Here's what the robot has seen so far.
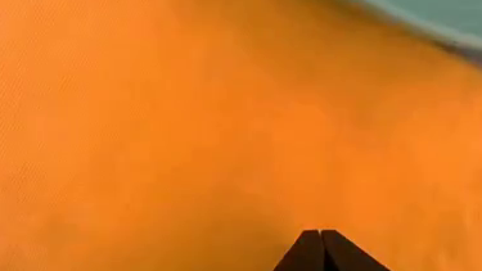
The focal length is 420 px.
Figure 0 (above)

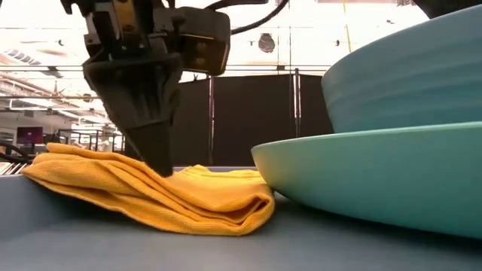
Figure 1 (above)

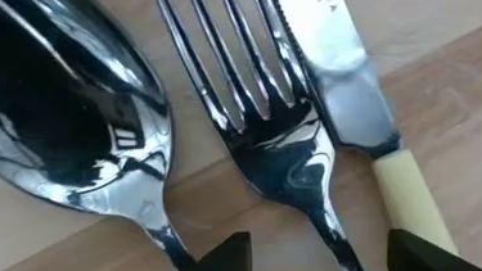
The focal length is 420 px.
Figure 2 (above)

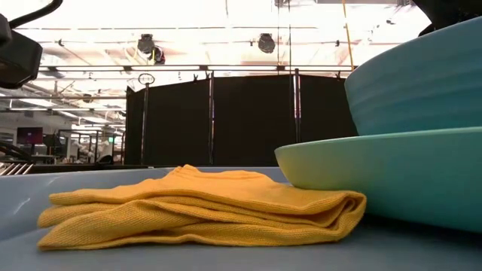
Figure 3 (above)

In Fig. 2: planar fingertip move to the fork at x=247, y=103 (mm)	left 18 and up 36
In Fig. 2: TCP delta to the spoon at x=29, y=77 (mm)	left 60, up 45 and back 12
